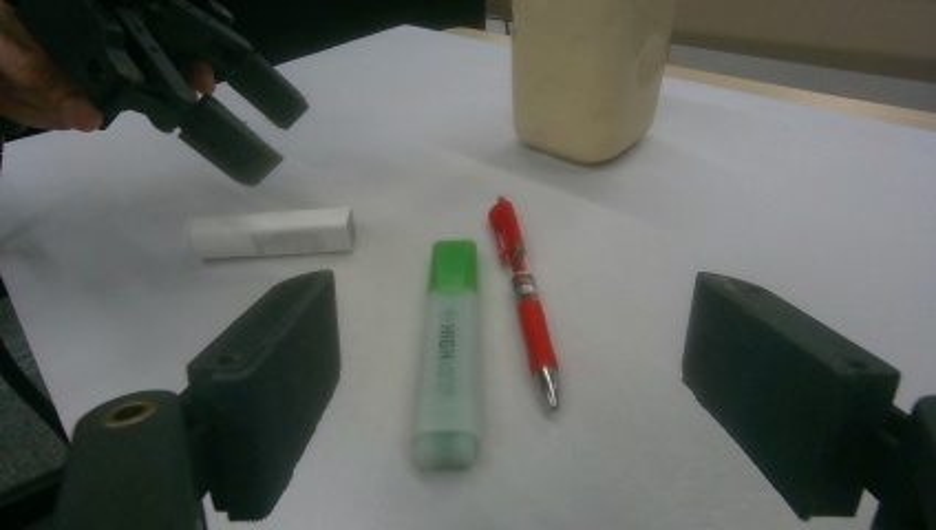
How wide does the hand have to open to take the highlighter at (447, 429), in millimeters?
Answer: Maybe 22 mm.
